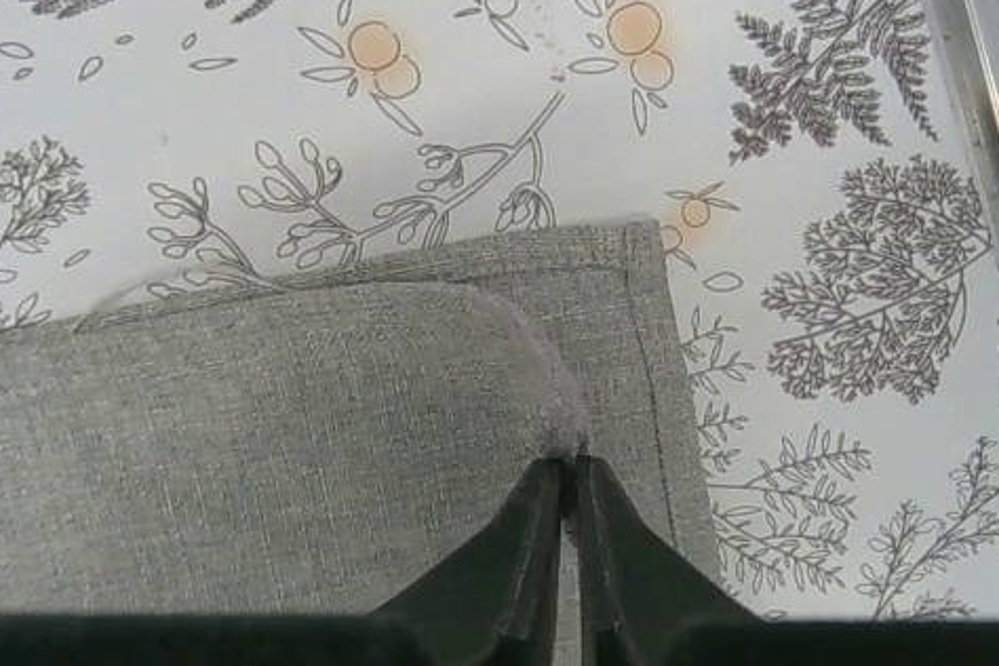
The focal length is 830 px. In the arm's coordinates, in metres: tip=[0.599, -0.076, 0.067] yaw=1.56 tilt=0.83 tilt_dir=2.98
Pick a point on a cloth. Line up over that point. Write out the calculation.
Cloth: pixel (234, 447)
Where the gripper would land: (540, 444)
Error right in the image: about -0.067 m
Error up in the image: about 0.000 m
Image right, in the arm's axes = (cos(yaw), sin(yaw)) = (cos(1.56), sin(1.56)) = (0.011, 1.000)
Image up, in the arm's axes = (-sin(yaw), cos(yaw)) = (-1.000, 0.011)
Move = error right * image right + error up * image up = -0.067 * (0.011, 1.000) + 0.000 * (-1.000, 0.011) = (-0.001, -0.067) m
Target = tip + move = (0.599, -0.076) + (-0.001, -0.067) = (0.598, -0.143) m
Length of the move = sqrt((-0.001)^2 + (-0.067)^2) = 0.067 m
Lined up before the move (within 0.02 m)? 0.067 >= 0.02, so no
